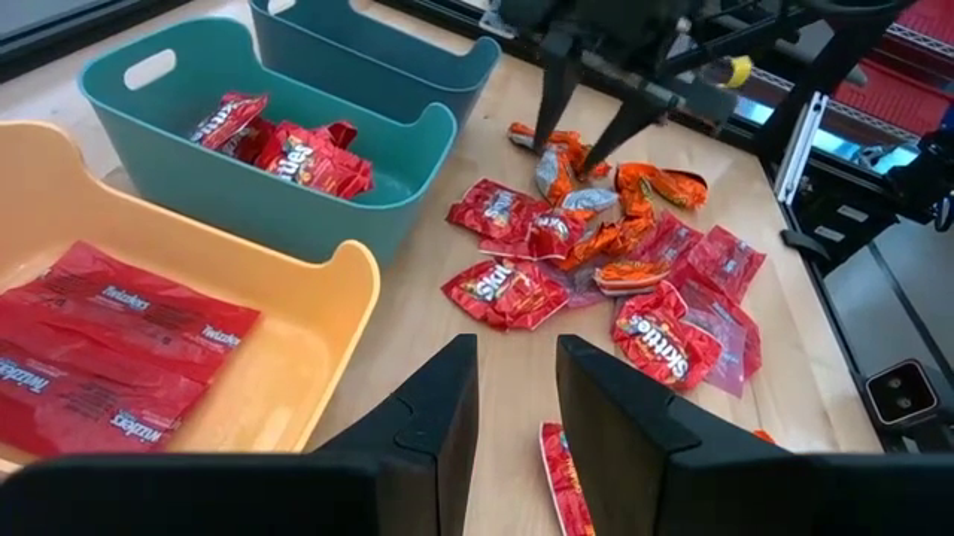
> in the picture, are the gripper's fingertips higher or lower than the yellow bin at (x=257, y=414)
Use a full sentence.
The gripper's fingertips are higher in the picture.
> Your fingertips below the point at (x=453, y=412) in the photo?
No.
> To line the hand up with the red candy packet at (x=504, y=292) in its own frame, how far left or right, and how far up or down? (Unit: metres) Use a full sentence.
The in-plane displacement from the gripper axis to the red candy packet at (x=504, y=292) amounts to 0.005 metres to the right and 0.074 metres down.
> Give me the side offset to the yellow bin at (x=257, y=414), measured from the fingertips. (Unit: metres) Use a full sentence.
Measured sideways from the fingers, the position of the yellow bin at (x=257, y=414) is 0.125 metres to the left.
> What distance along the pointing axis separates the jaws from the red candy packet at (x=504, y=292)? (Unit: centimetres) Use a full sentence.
Projected onto the approach axis, the distance from the fingertips to the red candy packet at (x=504, y=292) comes to 22.0 centimetres.
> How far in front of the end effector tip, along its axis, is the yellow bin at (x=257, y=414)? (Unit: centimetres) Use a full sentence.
Looking down the gripper's axis, the fingertips are behind the yellow bin at (x=257, y=414) by 10.8 centimetres.
